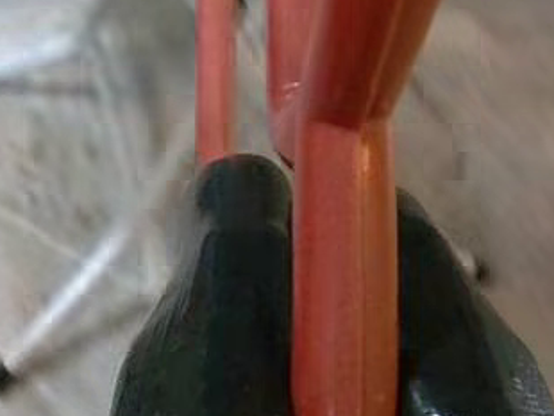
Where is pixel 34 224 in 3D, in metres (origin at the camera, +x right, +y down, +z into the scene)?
(-0.312, 0.020, 0.929)

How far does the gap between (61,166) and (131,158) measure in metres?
0.10

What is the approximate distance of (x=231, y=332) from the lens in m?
0.06

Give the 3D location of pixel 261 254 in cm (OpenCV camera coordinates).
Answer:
(-0.1, 0.4, 7.0)

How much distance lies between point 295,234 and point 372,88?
0.045ft

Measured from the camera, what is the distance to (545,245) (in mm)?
969

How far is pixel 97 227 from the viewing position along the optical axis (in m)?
0.93

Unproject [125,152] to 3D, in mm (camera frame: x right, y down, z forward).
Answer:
(-212, -78, 1012)

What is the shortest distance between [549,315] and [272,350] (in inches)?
36.01

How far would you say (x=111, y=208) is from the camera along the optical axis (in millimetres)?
953

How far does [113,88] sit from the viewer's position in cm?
108.6

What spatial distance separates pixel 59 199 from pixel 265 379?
0.94 metres

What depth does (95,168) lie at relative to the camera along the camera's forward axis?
0.99 m

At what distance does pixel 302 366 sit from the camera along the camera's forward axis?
6.0cm

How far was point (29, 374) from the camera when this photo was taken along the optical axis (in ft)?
2.68

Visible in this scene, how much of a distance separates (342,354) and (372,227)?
0.034 feet

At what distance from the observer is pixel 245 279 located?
67 millimetres
